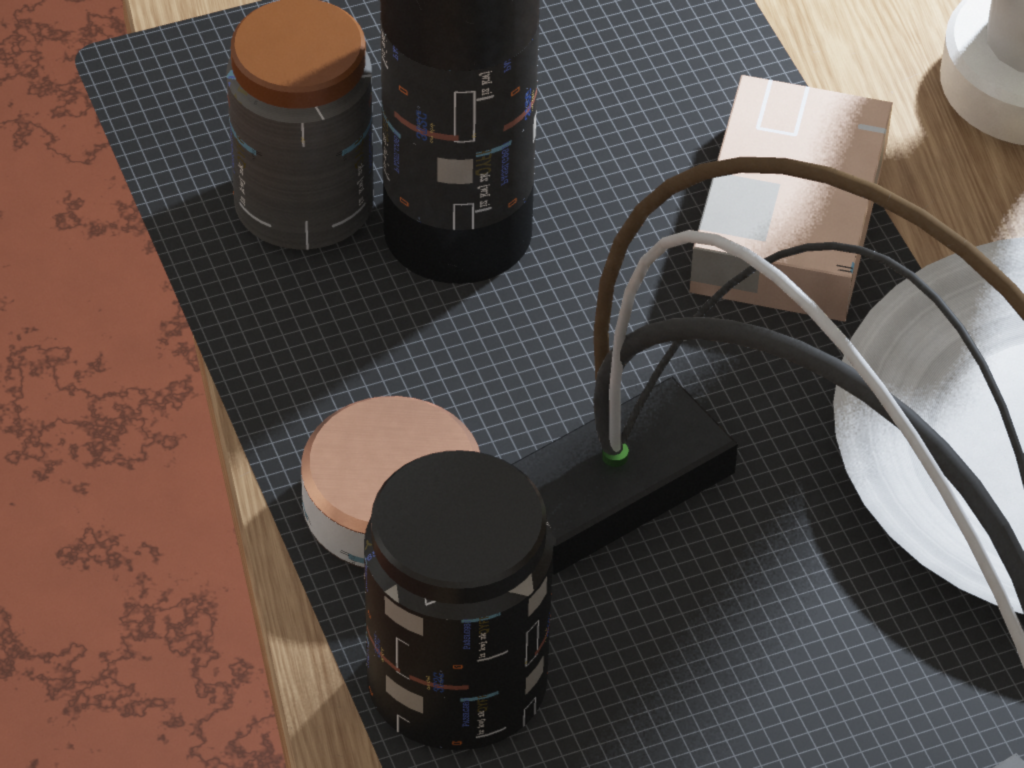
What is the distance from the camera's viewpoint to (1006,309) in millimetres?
1770

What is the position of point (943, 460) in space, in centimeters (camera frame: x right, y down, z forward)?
(17.7, 3.1, 145.8)

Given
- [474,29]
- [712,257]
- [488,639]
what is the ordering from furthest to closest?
1. [712,257]
2. [474,29]
3. [488,639]

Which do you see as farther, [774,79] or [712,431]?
[774,79]

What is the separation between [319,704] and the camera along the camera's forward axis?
63.79 inches

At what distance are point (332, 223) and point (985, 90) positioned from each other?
0.347m

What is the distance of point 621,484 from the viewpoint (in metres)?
1.673

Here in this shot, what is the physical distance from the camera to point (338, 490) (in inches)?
65.19

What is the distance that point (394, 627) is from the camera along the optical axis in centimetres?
154.4

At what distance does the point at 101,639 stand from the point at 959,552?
109.6 centimetres

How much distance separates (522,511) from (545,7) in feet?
1.516

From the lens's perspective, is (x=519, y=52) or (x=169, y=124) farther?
(x=169, y=124)

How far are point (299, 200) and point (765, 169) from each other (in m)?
0.328

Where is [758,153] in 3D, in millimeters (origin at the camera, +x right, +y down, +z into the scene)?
(125, -117, 1803)

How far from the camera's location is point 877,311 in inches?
68.88

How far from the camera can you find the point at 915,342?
175.0cm

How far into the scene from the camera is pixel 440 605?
4.995ft
